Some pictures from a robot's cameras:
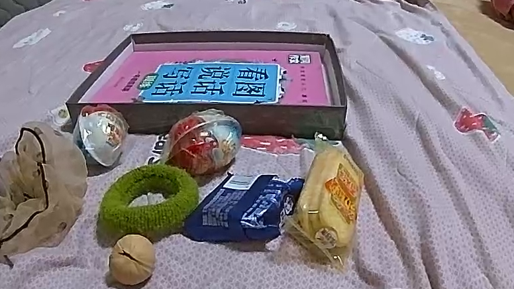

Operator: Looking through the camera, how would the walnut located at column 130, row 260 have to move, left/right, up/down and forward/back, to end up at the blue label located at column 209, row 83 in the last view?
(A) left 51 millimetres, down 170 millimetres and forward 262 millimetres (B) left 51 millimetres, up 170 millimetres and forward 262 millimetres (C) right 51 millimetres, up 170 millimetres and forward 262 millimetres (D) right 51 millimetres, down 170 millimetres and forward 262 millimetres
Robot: C
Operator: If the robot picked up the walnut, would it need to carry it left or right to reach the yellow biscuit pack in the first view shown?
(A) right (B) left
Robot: A
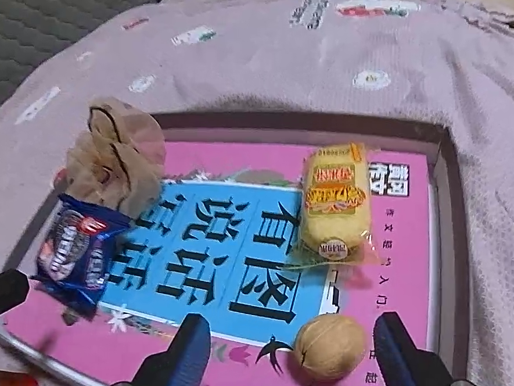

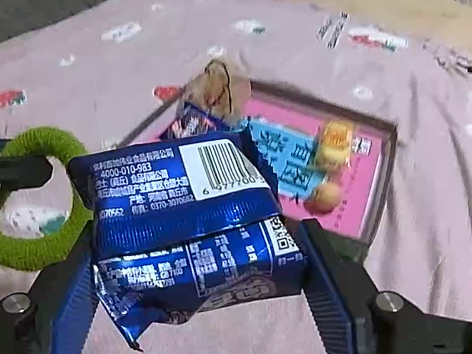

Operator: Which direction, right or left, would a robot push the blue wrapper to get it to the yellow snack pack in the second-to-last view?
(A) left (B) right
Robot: B
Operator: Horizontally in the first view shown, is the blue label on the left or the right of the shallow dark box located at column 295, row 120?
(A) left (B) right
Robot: A
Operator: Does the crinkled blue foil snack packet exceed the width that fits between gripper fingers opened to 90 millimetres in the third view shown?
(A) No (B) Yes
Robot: A
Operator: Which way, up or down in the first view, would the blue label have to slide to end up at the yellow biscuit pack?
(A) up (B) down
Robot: B
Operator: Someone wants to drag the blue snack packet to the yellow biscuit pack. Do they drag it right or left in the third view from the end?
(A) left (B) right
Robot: B
